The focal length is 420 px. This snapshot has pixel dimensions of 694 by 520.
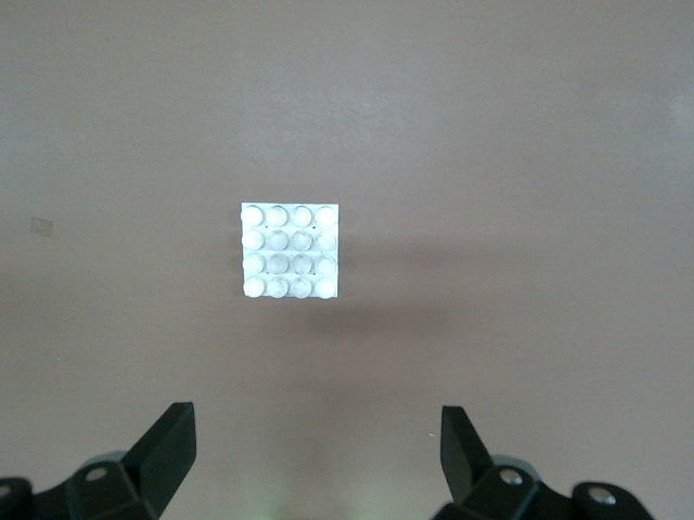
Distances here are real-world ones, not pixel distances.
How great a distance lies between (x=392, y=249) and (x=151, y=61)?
1.265 ft

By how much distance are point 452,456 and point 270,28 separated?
525mm

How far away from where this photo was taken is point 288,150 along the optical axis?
1.768 ft

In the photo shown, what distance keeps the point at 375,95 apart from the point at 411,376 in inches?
15.18

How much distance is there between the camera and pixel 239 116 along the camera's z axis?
0.530 m

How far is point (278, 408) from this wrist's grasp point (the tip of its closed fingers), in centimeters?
48.9

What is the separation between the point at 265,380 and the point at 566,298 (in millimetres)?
441

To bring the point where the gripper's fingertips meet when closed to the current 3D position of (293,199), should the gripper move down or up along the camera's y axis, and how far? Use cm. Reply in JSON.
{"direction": "up", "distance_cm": 14.1}

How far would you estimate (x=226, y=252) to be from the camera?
0.570 metres

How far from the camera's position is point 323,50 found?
51.2 centimetres

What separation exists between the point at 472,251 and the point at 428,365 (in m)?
0.174

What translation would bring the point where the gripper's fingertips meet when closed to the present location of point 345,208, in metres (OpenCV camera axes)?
(0.005, -0.130, 0.391)

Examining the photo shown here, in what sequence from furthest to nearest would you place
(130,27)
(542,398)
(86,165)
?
(542,398) > (86,165) > (130,27)

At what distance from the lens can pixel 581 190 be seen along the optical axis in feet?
1.791

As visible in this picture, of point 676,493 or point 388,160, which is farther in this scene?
point 676,493

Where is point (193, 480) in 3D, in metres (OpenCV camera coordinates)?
(-0.242, 0.339, 0.644)

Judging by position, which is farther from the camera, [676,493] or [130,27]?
[676,493]

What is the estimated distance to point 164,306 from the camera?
585mm

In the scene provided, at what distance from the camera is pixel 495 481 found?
0.348 ft

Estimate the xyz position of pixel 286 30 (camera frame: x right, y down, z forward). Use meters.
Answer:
(-0.077, -0.282, 0.508)

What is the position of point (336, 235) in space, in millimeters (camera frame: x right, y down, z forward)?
(-17, -34, 554)

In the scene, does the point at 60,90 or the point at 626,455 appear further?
the point at 626,455

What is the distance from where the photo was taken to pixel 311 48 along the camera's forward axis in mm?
512

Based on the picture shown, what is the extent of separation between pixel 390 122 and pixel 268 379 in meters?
0.394

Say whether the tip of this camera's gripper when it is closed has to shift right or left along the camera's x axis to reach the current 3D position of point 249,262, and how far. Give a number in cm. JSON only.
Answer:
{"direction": "left", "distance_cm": 12.2}

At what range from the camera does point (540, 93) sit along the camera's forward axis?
521 millimetres

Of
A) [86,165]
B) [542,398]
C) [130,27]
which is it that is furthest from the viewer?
[542,398]
